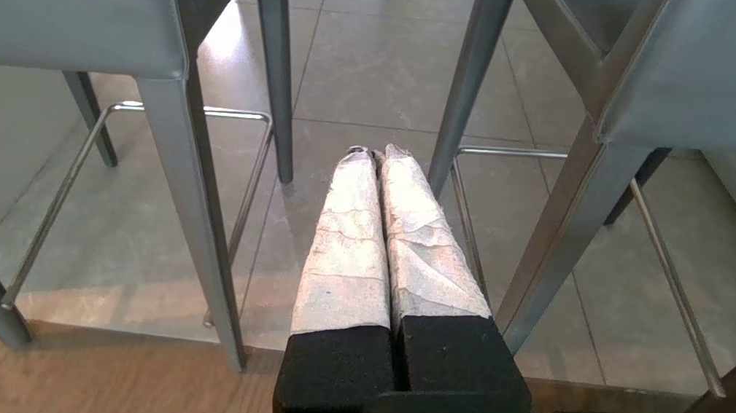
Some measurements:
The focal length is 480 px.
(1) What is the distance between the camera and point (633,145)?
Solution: About 13.6 inches.
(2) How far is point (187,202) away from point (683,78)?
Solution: About 15.7 inches.
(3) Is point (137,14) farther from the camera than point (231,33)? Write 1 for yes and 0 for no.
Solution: 0
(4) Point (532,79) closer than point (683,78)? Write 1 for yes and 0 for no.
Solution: 0
